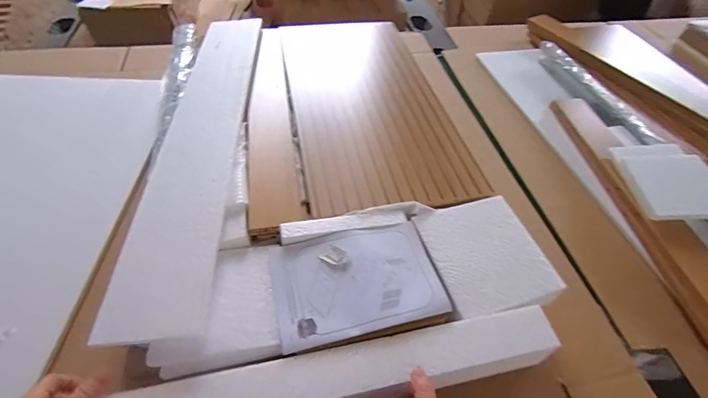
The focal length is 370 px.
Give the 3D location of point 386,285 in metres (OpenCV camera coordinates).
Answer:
(0.043, 0.116, 0.491)

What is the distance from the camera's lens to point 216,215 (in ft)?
1.839

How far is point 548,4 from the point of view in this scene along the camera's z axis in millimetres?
2176

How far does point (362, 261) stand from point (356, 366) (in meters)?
0.138

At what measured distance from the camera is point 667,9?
1616 mm

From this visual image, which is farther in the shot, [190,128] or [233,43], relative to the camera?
[233,43]

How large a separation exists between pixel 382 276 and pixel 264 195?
0.776 ft

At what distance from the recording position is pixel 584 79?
37.74 inches

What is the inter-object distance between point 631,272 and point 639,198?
0.164m

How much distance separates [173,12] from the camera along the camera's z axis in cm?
235.3

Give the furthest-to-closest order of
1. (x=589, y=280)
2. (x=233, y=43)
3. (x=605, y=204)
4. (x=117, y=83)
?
(x=117, y=83), (x=233, y=43), (x=605, y=204), (x=589, y=280)

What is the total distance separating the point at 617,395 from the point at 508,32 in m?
1.118

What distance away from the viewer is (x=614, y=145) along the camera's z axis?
2.619 ft

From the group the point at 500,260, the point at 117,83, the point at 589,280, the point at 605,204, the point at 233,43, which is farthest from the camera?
the point at 117,83

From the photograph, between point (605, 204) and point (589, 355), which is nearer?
point (589, 355)

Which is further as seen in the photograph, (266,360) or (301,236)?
(301,236)

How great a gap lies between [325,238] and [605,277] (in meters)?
0.496

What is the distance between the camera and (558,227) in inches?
28.34

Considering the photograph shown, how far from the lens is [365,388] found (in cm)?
41.6

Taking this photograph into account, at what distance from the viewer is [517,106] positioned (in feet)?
3.179

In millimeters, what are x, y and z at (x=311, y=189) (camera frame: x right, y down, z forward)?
(-71, -15, 624)

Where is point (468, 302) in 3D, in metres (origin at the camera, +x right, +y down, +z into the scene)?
(0.153, 0.139, 0.487)

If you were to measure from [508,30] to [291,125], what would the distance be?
92.3 centimetres
